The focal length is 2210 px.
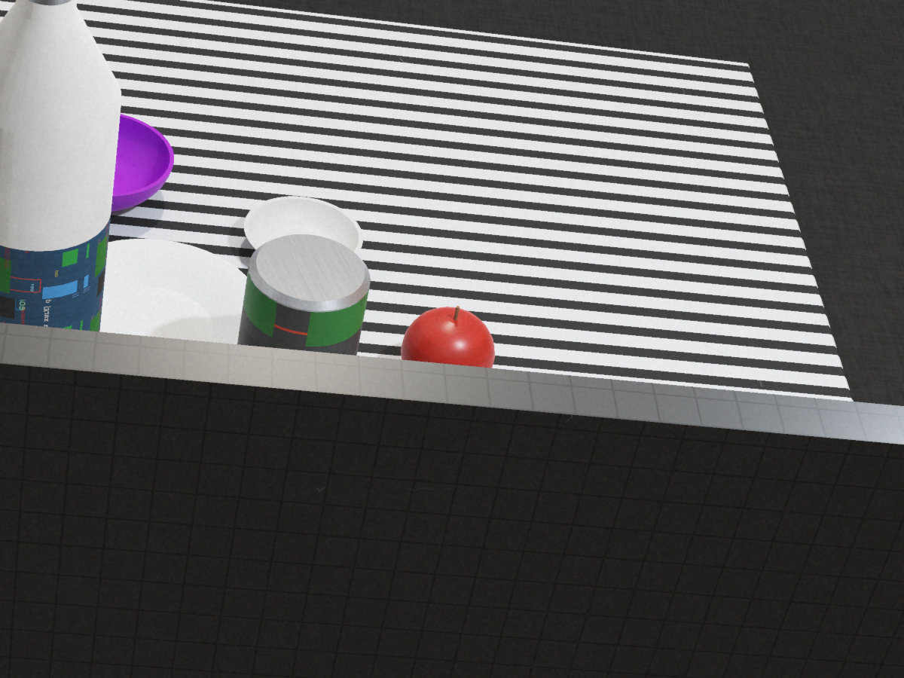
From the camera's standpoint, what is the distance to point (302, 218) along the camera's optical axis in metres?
1.541

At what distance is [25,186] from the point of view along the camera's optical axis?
1.195 m

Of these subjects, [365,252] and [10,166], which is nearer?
[10,166]

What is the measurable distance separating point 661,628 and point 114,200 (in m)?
0.792

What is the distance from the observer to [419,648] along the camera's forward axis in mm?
781

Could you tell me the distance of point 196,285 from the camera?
1.461m

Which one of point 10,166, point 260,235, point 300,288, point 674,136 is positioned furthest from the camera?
point 674,136

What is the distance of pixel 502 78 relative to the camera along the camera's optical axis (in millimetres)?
1746

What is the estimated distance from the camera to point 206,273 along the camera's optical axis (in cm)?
146.4

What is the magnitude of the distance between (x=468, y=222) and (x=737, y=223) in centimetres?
20.9

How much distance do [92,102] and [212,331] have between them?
10.97 inches

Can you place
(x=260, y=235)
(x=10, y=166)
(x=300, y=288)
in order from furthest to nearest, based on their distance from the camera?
(x=260, y=235) > (x=300, y=288) > (x=10, y=166)

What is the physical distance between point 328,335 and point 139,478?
60.1 centimetres

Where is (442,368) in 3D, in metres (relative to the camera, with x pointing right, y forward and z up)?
(-0.003, 0.722, -0.010)

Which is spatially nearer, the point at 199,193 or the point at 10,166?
the point at 10,166

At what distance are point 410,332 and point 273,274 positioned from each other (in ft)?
0.411

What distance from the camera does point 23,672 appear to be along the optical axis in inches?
30.55

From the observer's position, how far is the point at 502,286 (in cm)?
153.3

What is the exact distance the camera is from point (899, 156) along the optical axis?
3.329 metres

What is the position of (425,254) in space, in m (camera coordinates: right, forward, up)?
(-0.019, 1.547, 0.059)

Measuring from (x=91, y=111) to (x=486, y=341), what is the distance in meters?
0.331

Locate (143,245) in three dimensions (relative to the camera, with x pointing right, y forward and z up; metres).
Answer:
(-0.205, 1.468, 0.062)
